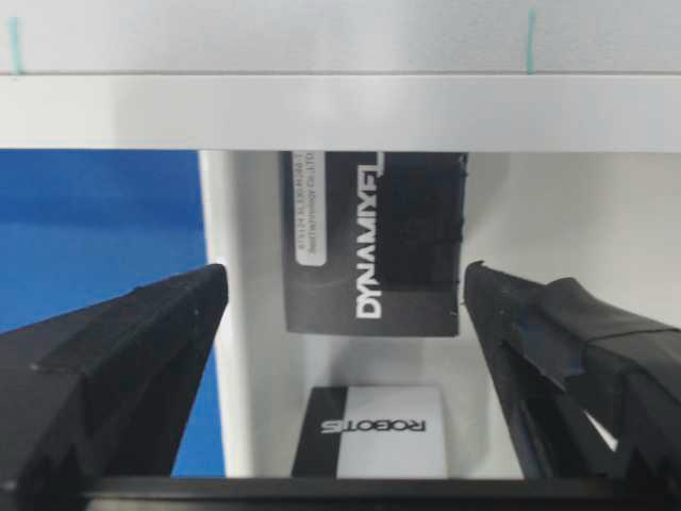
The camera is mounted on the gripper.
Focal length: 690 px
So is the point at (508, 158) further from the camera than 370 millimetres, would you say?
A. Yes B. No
B
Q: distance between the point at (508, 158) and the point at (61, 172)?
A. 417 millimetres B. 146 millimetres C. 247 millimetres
B
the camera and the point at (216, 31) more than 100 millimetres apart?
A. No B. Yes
B
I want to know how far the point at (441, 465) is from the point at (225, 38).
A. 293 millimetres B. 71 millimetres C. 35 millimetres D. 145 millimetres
D
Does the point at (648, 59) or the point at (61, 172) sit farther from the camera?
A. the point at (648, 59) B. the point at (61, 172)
B
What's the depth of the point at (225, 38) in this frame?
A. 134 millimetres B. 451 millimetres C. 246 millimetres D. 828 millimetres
A
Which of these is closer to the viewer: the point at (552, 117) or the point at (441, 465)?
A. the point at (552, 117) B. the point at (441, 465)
A
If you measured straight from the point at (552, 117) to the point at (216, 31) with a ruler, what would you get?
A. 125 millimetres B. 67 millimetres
B
